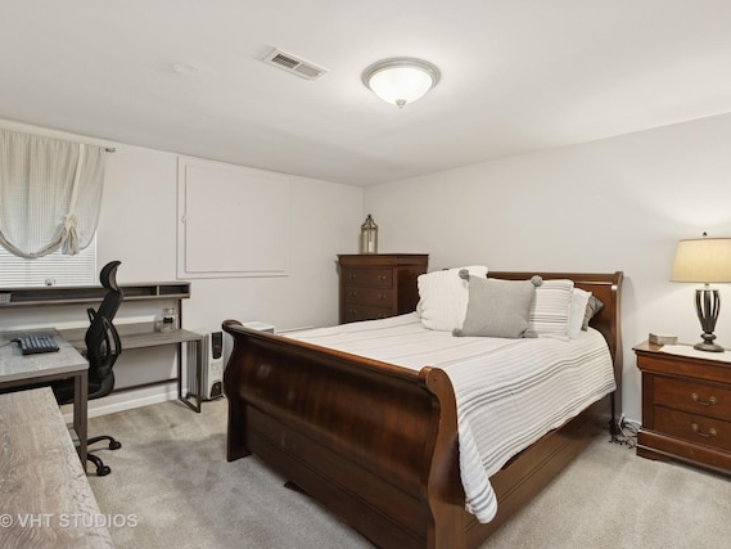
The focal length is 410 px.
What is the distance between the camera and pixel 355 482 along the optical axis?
5.83ft

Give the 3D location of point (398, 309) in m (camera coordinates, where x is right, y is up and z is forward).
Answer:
(0.34, -0.35, 4.13)

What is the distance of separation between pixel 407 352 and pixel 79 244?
2.65 metres

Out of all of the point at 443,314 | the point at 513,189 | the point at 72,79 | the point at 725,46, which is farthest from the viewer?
the point at 513,189

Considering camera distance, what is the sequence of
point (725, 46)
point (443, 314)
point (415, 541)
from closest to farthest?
point (415, 541), point (725, 46), point (443, 314)

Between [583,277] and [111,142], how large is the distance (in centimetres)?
396

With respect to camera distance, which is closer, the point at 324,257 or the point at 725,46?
the point at 725,46

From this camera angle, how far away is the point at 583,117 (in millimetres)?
2767

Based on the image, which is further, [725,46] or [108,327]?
[108,327]

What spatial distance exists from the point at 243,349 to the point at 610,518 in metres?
2.15

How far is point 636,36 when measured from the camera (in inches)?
71.4

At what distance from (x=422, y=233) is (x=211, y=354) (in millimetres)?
2467

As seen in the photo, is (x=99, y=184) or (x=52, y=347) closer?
(x=52, y=347)

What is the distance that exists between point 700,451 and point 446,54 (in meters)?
2.69

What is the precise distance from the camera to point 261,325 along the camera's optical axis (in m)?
3.95

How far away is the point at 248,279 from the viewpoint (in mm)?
4185

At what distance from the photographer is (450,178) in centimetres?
423

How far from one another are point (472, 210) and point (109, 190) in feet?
10.6

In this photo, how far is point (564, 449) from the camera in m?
2.34

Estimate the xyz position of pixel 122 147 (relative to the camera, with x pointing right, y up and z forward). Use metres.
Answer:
(-2.02, 1.06, 3.40)

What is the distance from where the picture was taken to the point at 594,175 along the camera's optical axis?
3.26 m

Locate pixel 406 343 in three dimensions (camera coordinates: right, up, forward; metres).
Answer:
(0.25, -0.43, 2.53)

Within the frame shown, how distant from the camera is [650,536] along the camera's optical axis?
6.06 ft
